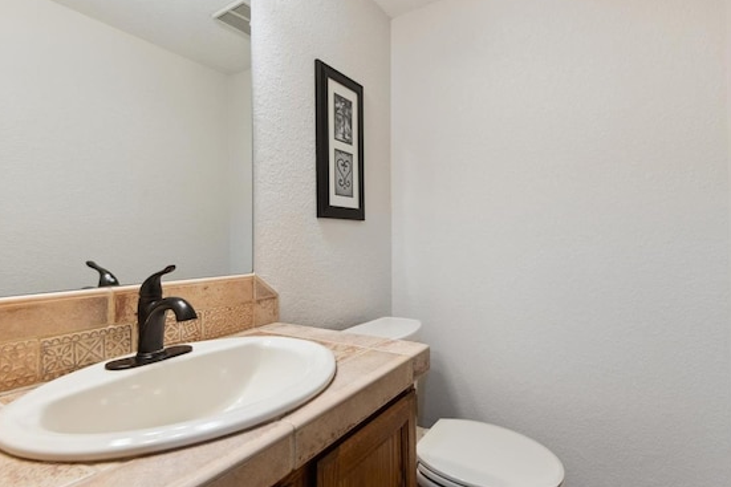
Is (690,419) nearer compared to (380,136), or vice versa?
(690,419)

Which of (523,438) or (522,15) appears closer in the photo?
(523,438)

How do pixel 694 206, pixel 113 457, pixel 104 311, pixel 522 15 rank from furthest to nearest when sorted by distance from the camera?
pixel 522 15 > pixel 694 206 > pixel 104 311 > pixel 113 457

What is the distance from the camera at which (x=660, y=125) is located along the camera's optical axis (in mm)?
1284

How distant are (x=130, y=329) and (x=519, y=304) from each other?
1.38 metres

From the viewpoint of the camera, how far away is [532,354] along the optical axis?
1.50m

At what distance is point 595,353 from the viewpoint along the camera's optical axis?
138 centimetres

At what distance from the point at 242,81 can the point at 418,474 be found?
1.37 meters

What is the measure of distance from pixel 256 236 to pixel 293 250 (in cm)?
16

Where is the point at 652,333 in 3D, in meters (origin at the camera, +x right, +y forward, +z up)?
(1.04, 1.29, -0.33)

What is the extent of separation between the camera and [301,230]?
1.29m

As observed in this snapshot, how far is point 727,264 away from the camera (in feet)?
3.90

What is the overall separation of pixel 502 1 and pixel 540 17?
192 millimetres

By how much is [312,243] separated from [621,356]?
123 centimetres

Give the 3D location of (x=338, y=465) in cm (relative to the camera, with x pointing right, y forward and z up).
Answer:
(-4, 59, -36)

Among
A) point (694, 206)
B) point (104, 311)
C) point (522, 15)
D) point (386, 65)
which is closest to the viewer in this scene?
point (104, 311)

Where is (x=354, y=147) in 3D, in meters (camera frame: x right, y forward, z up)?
(-0.05, 1.54, 0.41)

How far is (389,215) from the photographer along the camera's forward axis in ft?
6.02

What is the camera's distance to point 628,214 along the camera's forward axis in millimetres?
1328

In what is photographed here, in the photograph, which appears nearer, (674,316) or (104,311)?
(104,311)

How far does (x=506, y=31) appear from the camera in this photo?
1549 millimetres

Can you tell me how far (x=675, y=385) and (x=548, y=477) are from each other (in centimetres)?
62

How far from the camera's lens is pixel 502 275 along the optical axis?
1560 mm
